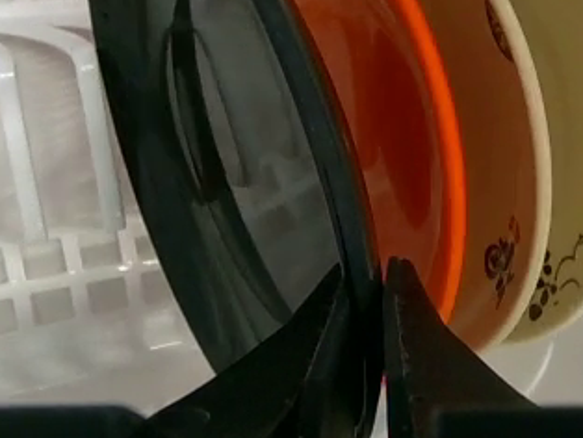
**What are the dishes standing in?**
A white dish rack

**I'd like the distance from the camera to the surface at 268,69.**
approximately 6.2 inches

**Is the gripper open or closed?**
Closed, or nearly so

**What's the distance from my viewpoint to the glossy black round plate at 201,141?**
approximately 7.9 inches

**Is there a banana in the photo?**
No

